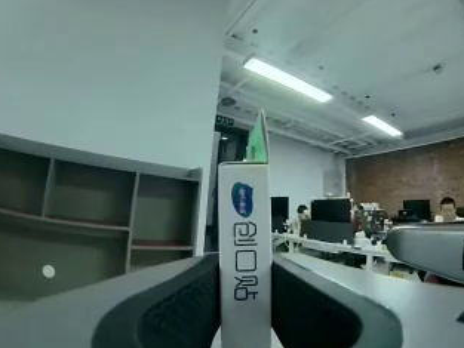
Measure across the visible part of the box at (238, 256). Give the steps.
True size ≈ 2.5 cm
Endpoints: (218, 256), (272, 256)
Size in the image = 272 - 218 = 54 px
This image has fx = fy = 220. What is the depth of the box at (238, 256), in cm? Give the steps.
Depth = focal length · true size / size in the image = 220 · 2.5 / 54 = 10.2 cm
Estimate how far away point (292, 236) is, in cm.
295.1
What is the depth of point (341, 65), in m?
2.51
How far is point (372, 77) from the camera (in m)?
2.65
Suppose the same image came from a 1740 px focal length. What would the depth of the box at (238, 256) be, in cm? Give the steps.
Depth = focal length · true size / size in the image = 1740 · 2.5 / 54 = 80.6 cm
